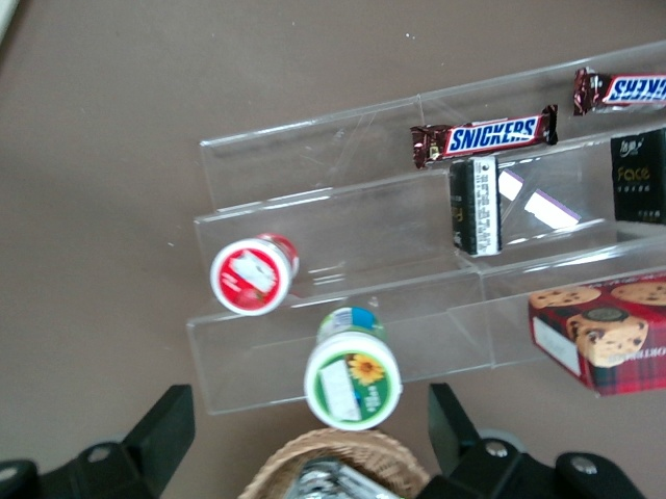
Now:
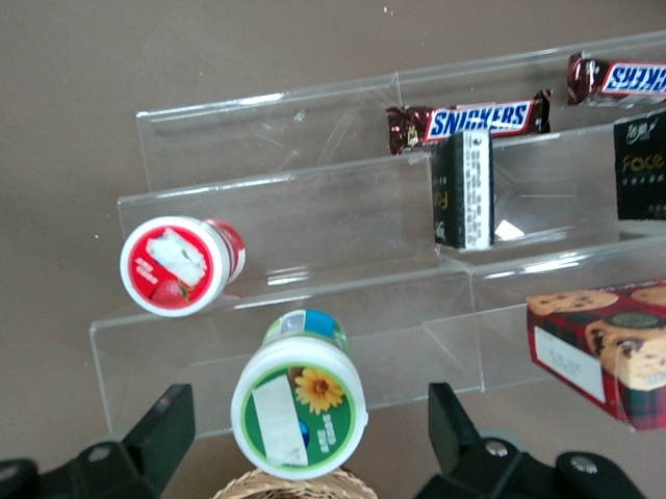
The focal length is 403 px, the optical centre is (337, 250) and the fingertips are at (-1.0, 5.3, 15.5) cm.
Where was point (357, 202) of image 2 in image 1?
[388, 214]
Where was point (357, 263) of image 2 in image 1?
[389, 264]
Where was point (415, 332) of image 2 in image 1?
[438, 321]
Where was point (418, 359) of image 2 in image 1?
[440, 343]
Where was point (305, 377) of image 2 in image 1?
[356, 360]
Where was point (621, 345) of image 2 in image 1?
[589, 334]
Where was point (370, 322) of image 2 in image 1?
[401, 315]
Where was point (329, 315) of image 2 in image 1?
[368, 310]
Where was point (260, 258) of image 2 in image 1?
[310, 262]
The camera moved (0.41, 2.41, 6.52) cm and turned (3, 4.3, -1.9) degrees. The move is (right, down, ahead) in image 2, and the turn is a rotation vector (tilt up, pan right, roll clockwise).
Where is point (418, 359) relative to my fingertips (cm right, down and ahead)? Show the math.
Match in image 1: (440, 343)
Lens distortion: small
Without the rotation = (440, 343) rotated by (-3, -4.3, 1.9) degrees = (406, 367)
Parallax in x = 406 - 418 = -12 px
Pixels from centre = 406 - 337 = 69 px
Depth = (focal length * move right - pixels from centre * move ahead) / parallax = (403 * 0.41 - 69 * 6.52) / (-12) = (165.23 - 449.88) / (-12) = -284.65 / (-12) = 23.7 cm
Right of the camera = (x - centre x) * depth / focal length = (418 - 337) * 23.7 / 403 = 4.8 cm
Down from the camera = (y - centre y) * depth / focal length = (359 - 250) * 23.7 / 403 = 6.4 cm
From the fingertips = (right, down, depth) - fingertips = (4.8, 6.4, 23.7) - (-1.0, 5.3, 15.5) = (5.8, 1.1, 8.2) cm
Between the fingers? no
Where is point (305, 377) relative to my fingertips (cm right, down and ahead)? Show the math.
Match in image 1: (356, 360)
Lens distortion: small
Without the rotation = (356, 360) rotated by (-3, -4.3, 1.9) degrees = (322, 383)
Parallax in x = 322 - 305 = 17 px
Pixels from centre = 322 - 337 = -15 px
Depth = (focal length * move right - pixels from centre * move ahead) / parallax = (403 * 0.41 - (-15) * 6.52) / 17 = (165.23 - (-97.8)) / 17 = 263.03 / 17 = 15.5 cm
Right of the camera = (x - centre x) * depth / focal length = (305 - 337) * 15.5 / 403 = -1.2 cm
Down from the camera = (y - centre y) * depth / focal length = (377 - 250) * 15.5 / 403 = 4.9 cm
From the fingertips = (right, down, depth) - fingertips = (-1.2, 4.9, 15.5) - (-1.0, 5.3, 15.5) = (-0.2, -0.4, 0.0) cm
Between the fingers? yes
